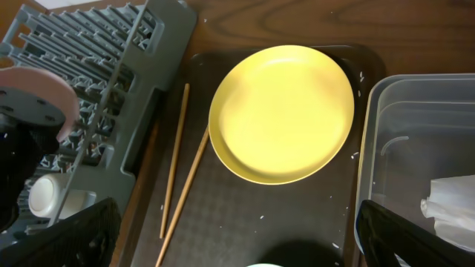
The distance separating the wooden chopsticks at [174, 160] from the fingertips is 29 cm.
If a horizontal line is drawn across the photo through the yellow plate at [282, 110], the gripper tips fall below it.
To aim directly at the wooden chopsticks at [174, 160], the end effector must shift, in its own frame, down.
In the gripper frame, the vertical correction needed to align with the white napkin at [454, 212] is 7 cm down.
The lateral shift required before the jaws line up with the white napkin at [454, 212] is 17 cm right.
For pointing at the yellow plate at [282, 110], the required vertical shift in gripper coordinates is down.
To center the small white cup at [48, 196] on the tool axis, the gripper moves 25 cm left and 14 cm down.
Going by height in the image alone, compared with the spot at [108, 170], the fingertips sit lower.
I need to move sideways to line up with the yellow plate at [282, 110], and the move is 6 cm right.
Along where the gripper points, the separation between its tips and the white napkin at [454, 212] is 8 cm.
